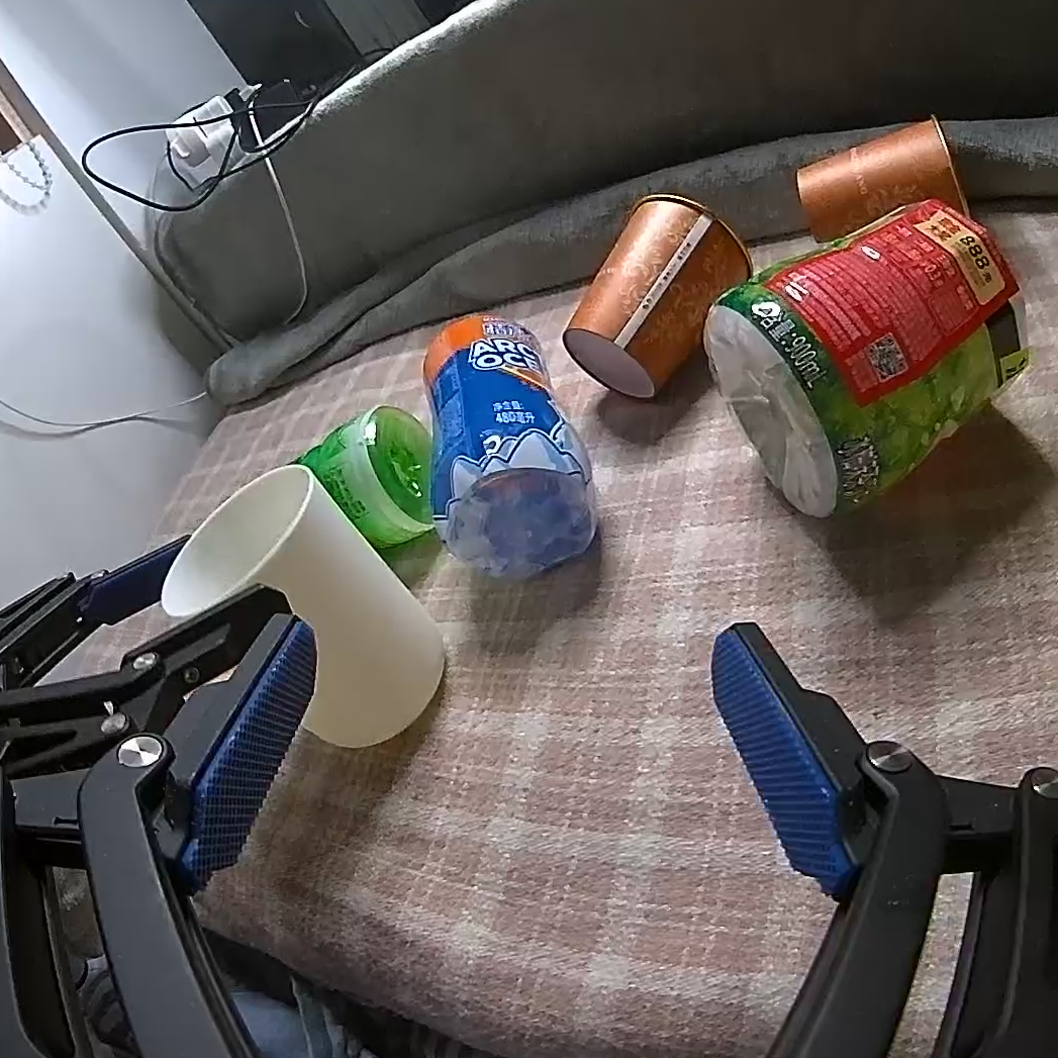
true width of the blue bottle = 2.2 in
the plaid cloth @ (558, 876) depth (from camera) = 6.5 in
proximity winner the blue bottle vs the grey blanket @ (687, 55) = the blue bottle
